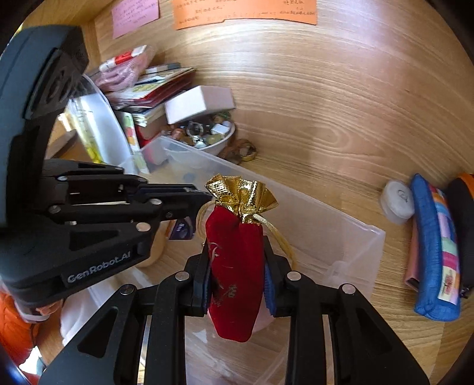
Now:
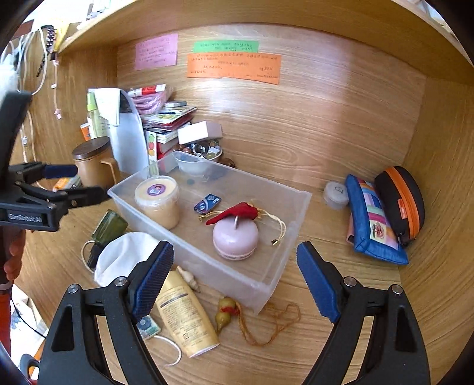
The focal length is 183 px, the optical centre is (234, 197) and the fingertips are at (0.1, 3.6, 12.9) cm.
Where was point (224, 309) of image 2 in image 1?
out of view
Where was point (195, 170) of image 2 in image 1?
[193, 162]
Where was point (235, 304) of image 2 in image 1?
out of view
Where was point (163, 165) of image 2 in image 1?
[150, 155]
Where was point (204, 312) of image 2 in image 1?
out of view
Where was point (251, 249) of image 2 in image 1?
[266, 324]
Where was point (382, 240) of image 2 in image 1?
[448, 297]
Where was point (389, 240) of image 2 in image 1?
[453, 295]
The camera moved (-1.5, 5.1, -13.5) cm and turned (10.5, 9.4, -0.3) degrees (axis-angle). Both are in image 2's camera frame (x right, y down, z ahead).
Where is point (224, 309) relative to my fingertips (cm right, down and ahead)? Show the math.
In image 1: out of view, so can't triangulate
Depth ≈ 17.3 cm
Right of the camera ≈ -1.1 cm
Down from the camera ≈ 12.3 cm
Offset = (right, down, depth) - fingertips = (-1.1, 12.3, 17.3) - (0.1, 3.6, 12.9) = (-1.2, 8.7, 4.4) cm
Would the fingertips close on that exact spot? no
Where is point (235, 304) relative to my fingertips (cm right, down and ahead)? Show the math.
In image 1: out of view, so can't triangulate
Depth ≈ 18.3 cm
Right of the camera ≈ 0.1 cm
Down from the camera ≈ 12.2 cm
Offset = (right, down, depth) - fingertips = (0.1, 12.2, 18.3) - (0.1, 3.6, 12.9) = (0.0, 8.6, 5.4) cm
Would the fingertips close on that exact spot? no
